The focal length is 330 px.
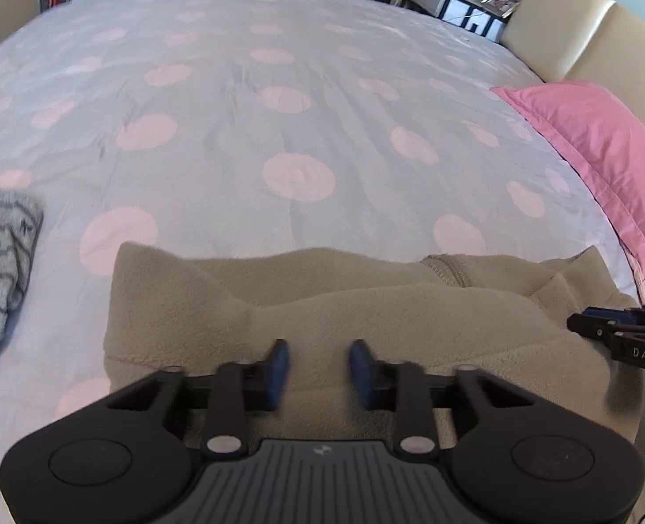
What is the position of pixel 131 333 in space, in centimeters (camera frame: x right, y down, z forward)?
(-8.9, 3.3, 13.3)

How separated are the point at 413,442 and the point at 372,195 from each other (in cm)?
29.5

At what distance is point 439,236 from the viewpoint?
0.327m

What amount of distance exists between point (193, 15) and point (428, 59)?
554mm

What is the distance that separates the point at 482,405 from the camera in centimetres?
7.1

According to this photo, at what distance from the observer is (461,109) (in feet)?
1.718

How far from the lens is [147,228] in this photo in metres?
0.250

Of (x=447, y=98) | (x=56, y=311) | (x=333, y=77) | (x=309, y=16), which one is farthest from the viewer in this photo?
(x=309, y=16)

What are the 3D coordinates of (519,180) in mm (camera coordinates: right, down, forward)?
(308, -130, 441)

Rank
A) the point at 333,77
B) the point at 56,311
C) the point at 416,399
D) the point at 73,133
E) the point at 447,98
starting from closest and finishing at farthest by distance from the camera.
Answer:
the point at 416,399, the point at 56,311, the point at 73,133, the point at 333,77, the point at 447,98

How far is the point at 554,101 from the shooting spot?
0.573 metres

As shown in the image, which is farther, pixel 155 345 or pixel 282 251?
pixel 282 251

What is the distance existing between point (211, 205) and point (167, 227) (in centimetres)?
4.5

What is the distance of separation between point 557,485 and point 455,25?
5.536 feet

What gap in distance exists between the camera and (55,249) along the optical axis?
215 millimetres

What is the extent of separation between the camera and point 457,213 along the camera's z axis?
13.96 inches

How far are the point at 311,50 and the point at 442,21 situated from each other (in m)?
0.927

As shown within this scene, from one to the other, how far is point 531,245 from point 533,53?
123.8cm

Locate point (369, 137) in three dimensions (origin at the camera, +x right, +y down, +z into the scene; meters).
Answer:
(0.058, -0.156, 0.390)

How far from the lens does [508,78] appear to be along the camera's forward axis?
2.560ft

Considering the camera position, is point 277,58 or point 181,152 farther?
point 277,58

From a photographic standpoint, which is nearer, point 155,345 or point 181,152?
point 155,345

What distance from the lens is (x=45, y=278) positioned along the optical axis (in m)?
0.199
